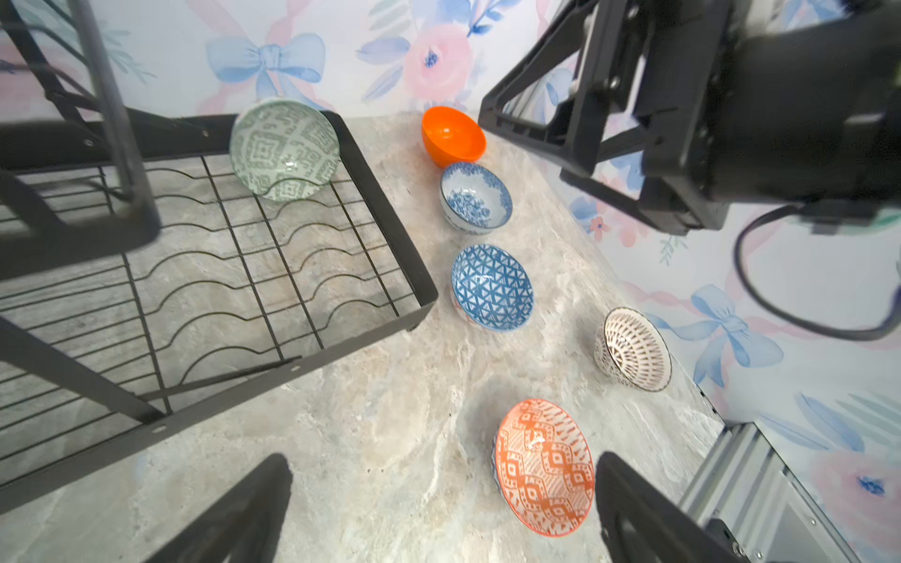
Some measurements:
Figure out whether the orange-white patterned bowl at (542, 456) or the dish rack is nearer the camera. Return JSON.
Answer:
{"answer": "dish rack"}
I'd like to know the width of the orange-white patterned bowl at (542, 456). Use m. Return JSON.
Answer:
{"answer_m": 0.106}
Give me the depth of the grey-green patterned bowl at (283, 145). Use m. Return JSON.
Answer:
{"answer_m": 0.398}
